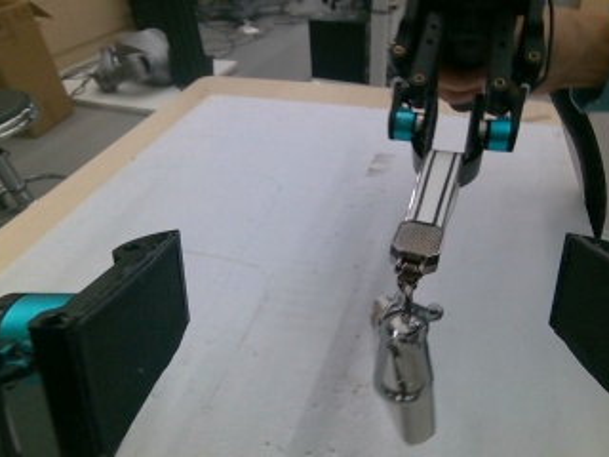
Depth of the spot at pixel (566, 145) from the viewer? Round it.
The distance between the lens and the spot at pixel (566, 145) is 48cm.

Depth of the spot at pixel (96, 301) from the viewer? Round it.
The distance between the lens and the spot at pixel (96, 301) is 6cm.

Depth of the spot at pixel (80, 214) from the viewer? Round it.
The distance between the lens and the spot at pixel (80, 214) is 43cm.

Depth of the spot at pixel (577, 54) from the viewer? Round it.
The distance between the lens and the spot at pixel (577, 54) is 26cm.

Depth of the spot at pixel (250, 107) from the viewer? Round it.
The distance between the lens and the spot at pixel (250, 107) is 61cm.

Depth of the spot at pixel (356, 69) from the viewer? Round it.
The distance between the lens and the spot at pixel (356, 69) is 214cm.

